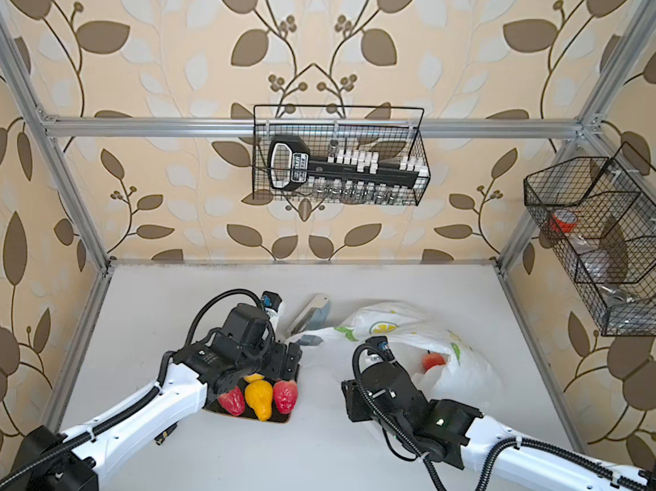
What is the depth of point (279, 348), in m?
0.731
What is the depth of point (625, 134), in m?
0.841
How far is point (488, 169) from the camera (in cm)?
103.3
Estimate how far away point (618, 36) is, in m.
0.811
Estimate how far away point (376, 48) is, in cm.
82.6
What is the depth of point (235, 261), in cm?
125.0
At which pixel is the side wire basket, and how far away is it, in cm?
(644, 263), 74.1 cm
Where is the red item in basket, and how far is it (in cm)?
(563, 221), 89.4 cm
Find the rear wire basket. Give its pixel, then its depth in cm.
(292, 162), 85.0 cm
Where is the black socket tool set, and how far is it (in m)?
(360, 174), 0.841 m
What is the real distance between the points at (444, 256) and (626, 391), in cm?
55.3
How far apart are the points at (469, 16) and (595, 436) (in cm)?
89.8
